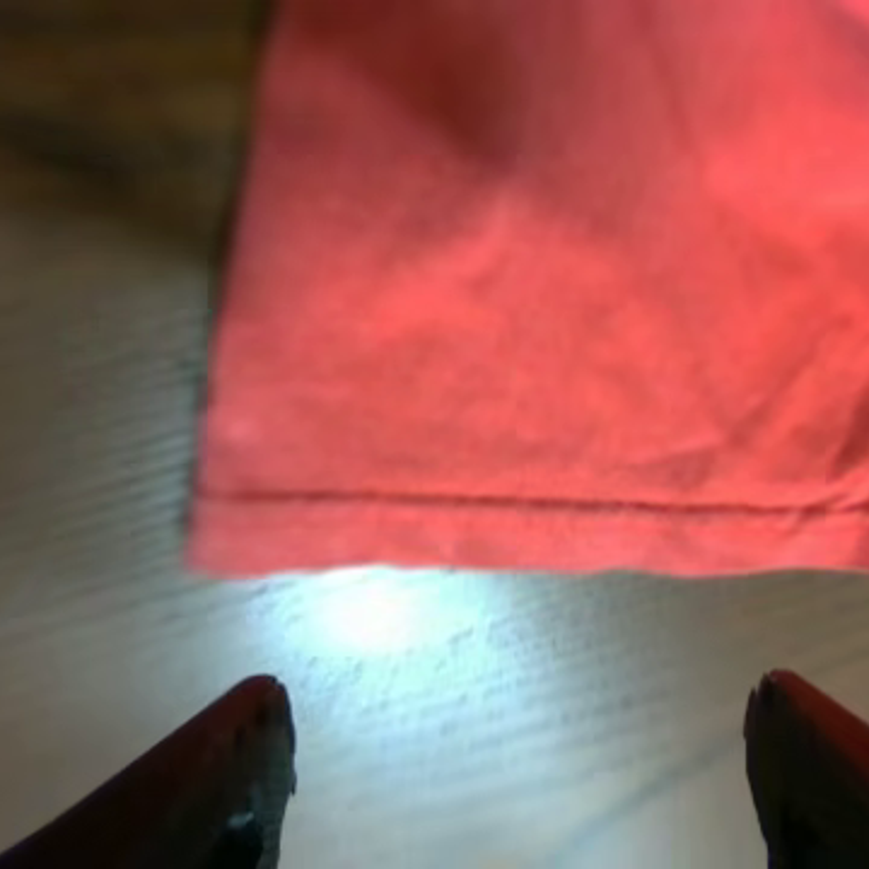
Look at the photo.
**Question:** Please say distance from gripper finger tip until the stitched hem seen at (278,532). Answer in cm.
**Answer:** 8.8

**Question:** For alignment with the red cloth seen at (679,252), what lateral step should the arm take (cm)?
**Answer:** right 3.4

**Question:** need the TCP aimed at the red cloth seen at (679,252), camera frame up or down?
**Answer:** up

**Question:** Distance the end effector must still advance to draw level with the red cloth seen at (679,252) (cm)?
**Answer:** 9.7

